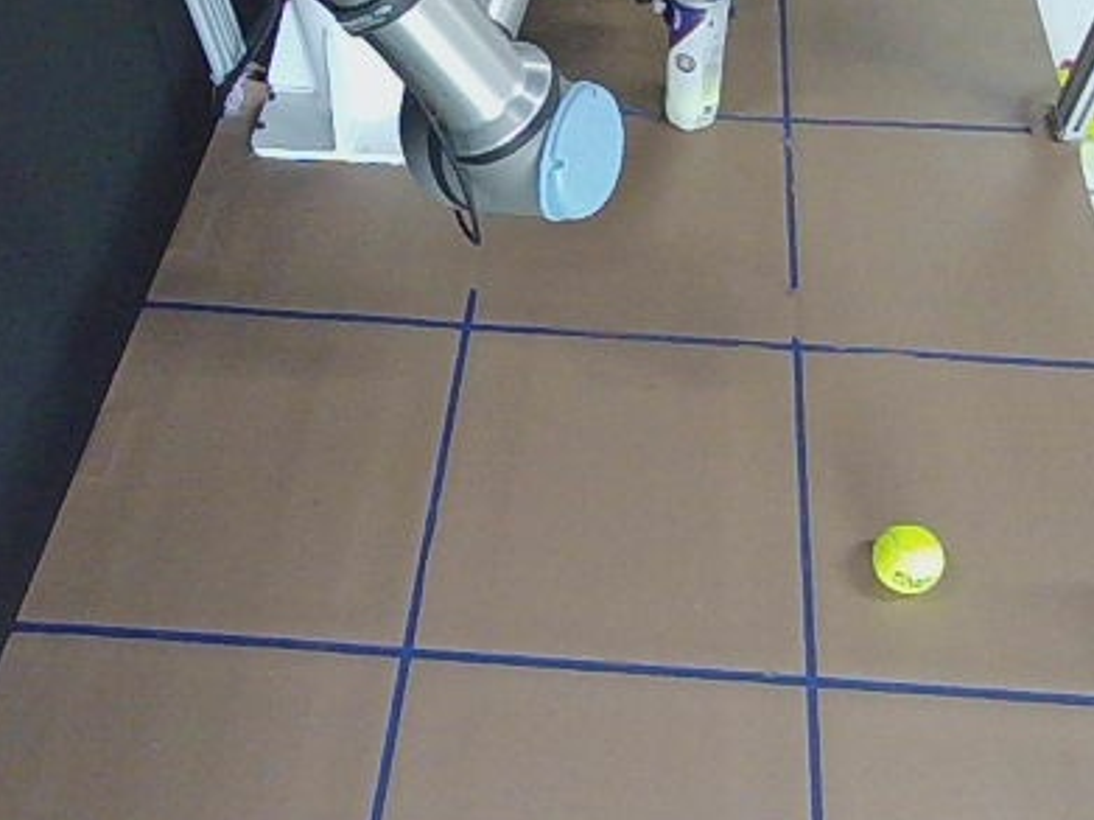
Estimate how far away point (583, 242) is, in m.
1.330
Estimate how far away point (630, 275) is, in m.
1.299
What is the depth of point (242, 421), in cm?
117.8
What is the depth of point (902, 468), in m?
1.144
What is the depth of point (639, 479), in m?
1.129
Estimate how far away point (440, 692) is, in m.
1.000
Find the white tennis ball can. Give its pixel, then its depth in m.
(698, 1), 1.322 m
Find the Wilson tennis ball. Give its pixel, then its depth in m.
(907, 558), 1.019 m
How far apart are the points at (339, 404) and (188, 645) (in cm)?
30.3
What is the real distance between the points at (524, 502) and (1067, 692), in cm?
57.2
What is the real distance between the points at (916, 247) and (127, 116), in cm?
105.0
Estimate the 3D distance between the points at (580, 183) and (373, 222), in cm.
54.9
